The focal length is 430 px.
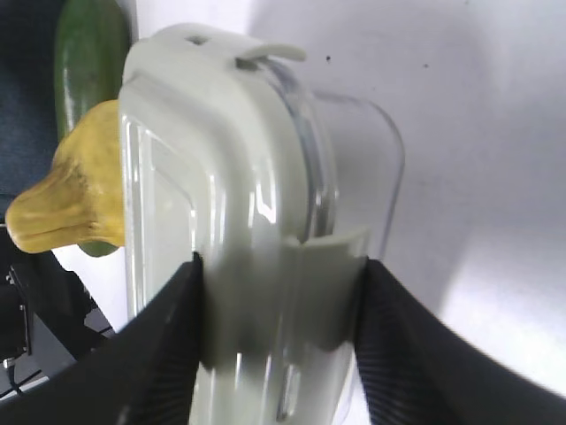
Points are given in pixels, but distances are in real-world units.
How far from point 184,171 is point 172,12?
0.14 metres

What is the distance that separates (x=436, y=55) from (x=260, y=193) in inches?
2.73

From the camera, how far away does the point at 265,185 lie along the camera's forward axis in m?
0.09

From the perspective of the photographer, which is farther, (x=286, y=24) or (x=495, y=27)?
(x=286, y=24)

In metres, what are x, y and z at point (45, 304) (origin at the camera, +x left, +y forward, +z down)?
(0.325, 0.594, 0.146)

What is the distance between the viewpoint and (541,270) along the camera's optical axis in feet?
0.37

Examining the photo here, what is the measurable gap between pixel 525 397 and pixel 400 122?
0.292 feet

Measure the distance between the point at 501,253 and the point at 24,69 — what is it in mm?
300

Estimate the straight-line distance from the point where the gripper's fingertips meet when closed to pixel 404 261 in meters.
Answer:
0.05

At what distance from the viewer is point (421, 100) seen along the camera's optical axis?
0.13 meters

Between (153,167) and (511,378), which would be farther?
(153,167)

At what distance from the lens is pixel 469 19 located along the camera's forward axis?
0.371 feet

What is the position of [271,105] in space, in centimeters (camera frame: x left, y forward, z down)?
(0.3, 8.9, -1.8)

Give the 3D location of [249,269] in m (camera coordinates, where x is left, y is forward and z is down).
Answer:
(0.008, 0.092, 0.016)

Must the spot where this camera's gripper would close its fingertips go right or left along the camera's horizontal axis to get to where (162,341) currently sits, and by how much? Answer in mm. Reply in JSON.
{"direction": "left", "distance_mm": 21}

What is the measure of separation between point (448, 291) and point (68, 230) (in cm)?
15.9

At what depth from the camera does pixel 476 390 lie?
0.211 ft

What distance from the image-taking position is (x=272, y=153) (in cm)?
8.6

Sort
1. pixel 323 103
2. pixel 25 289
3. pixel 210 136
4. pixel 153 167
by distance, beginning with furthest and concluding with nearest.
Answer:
pixel 25 289
pixel 323 103
pixel 153 167
pixel 210 136

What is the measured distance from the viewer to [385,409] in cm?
9.1

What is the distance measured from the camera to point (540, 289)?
4.48 inches

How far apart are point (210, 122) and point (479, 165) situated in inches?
2.91

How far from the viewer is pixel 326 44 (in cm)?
14.9

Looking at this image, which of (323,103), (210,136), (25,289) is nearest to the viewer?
(210,136)

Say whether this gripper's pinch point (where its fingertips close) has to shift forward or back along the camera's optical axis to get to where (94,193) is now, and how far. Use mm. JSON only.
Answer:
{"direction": "forward", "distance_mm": 71}

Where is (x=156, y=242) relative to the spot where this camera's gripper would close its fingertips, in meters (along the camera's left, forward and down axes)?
(0.039, 0.013, -0.011)
